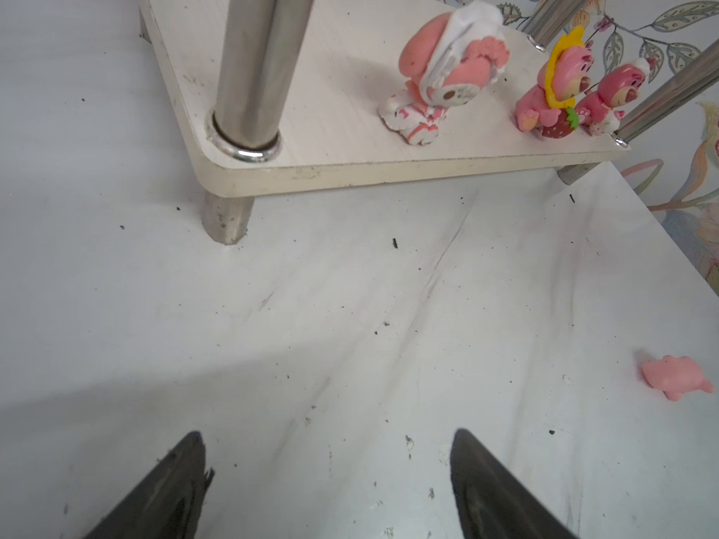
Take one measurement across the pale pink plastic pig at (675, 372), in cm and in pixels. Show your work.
Physical span ≈ 3.4 cm
Edges: (672, 357), (681, 396)
Span in the image = √((681 − 672)² + (396 − 357)²) = 40 px
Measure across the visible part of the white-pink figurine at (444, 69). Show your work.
Physical span ≈ 4.1 cm
Edges: (412, 37), (472, 98)
Span in the image = √((472 − 412)² + (98 − 37)²) = 86 px
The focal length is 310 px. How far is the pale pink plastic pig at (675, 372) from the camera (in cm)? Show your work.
Distance = focal length × physical span / span in the image = 310 × 3.4 / 40 = 26.4 cm
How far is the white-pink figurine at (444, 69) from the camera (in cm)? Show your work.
Distance = focal length × physical span / span in the image = 310 × 4.1 / 86 = 14.8 cm
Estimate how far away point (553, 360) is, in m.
0.247
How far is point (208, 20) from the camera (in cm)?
15.5
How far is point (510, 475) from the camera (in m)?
0.075
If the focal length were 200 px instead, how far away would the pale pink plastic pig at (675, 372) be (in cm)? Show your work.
Distance = focal length × physical span / span in the image = 200 × 3.4 / 40 = 17.0 cm
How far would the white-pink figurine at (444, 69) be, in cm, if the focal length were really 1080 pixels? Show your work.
Distance = focal length × physical span / span in the image = 1080 × 4.1 / 86 = 51.5 cm
